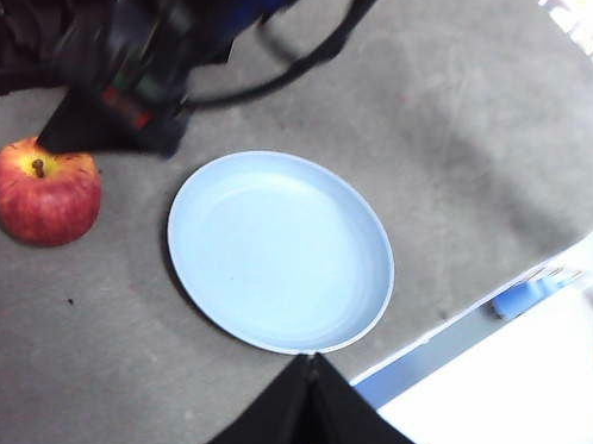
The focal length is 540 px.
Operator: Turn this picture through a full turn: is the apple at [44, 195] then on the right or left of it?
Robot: left
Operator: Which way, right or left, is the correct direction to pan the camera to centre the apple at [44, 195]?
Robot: left
